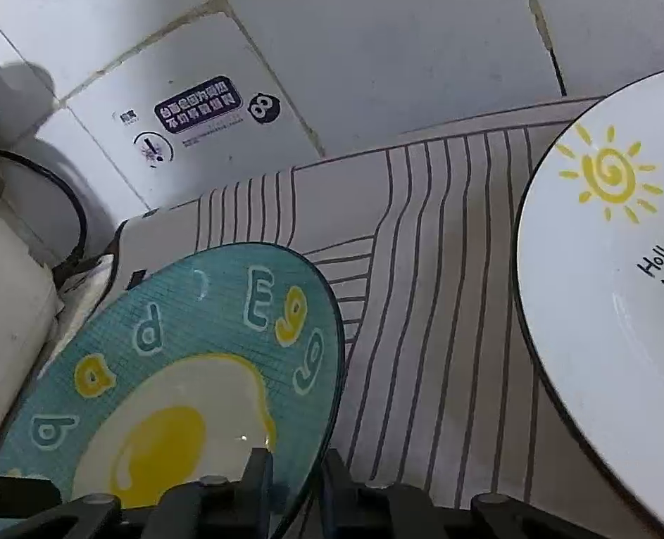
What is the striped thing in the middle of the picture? a striped cloth
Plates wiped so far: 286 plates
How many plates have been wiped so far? 286 plates
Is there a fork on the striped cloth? No, there is no fork on the cloth.
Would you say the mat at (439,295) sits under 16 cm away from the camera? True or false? False.
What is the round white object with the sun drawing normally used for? serving food
